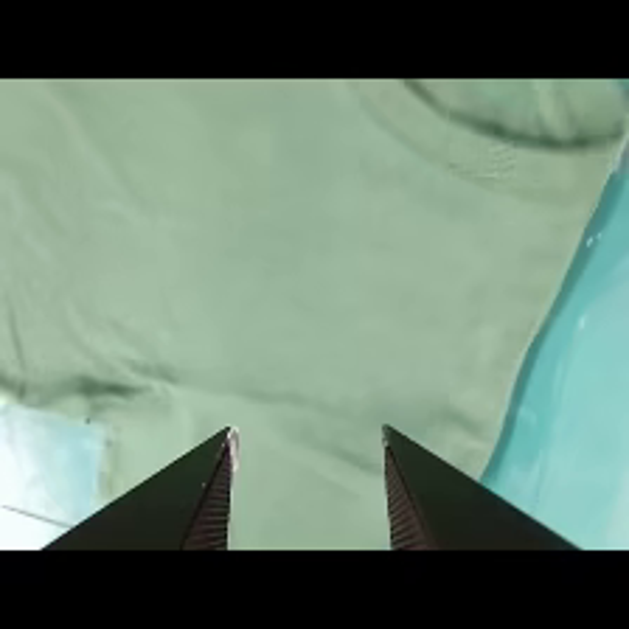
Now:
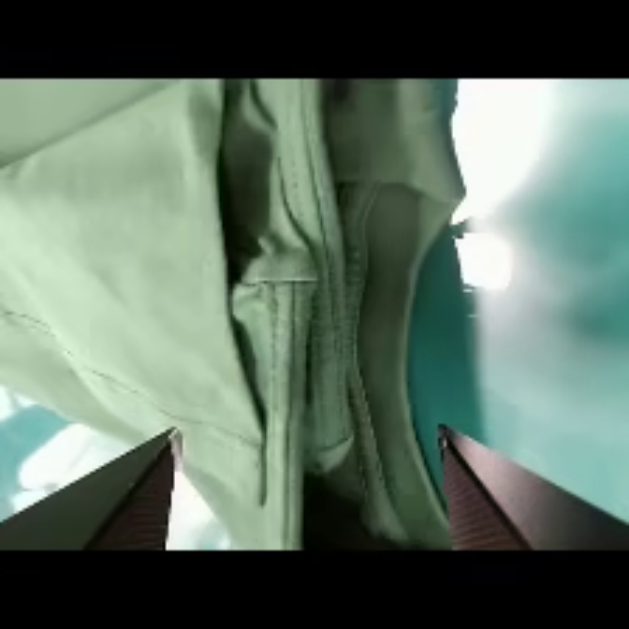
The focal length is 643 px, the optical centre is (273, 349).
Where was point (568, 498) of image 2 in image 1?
on the gripper
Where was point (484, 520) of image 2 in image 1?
on the gripper
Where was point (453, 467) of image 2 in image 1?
on the gripper
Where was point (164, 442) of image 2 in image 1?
on the gripper
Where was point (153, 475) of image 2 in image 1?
on the gripper
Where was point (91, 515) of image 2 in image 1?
on the gripper
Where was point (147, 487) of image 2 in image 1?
on the gripper
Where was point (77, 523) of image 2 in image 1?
on the gripper
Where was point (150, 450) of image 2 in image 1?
on the gripper
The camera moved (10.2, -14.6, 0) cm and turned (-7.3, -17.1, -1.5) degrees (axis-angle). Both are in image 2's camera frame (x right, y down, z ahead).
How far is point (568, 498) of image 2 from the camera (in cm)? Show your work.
Match in image 1: it moves with the camera, so can't triangulate
Depth ≈ 12.4 cm
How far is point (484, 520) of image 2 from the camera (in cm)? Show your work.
Match in image 1: it moves with the camera, so can't triangulate
Depth ≈ 14.0 cm
